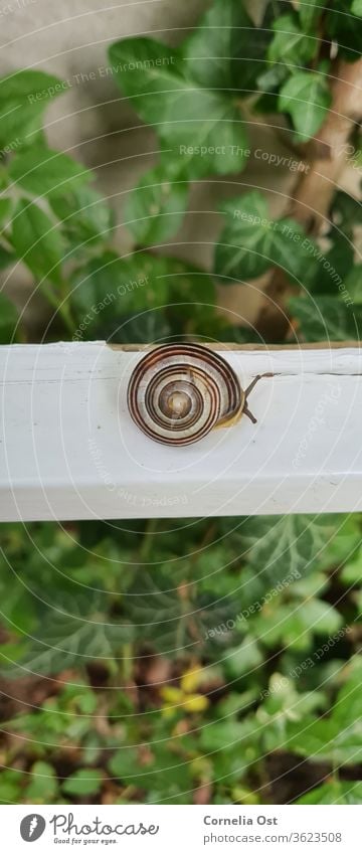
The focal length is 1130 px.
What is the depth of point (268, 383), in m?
0.237
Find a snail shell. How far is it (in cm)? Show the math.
Position in the image: (183, 393)
Endpoints: (128, 398), (242, 389)
Size in the image = √((242 − 128)² + (398 − 389)²) = 114 px
True size ≈ 2.4 cm
Depth = focal length × true size ÷ size in the image = 1130 × 2.4 ÷ 114 = 23.8 cm
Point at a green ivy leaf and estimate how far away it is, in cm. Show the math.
Position in the image: (180, 109)
Endpoints: (119, 42), (237, 170)
Size in the image = √((237 − 119)² + (170 − 42)²) = 174 px
True size ≈ 4.2 cm
Depth = focal length × true size ÷ size in the image = 1130 × 4.2 ÷ 174 = 27.3 cm
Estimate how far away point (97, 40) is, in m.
0.285
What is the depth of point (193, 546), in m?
0.289
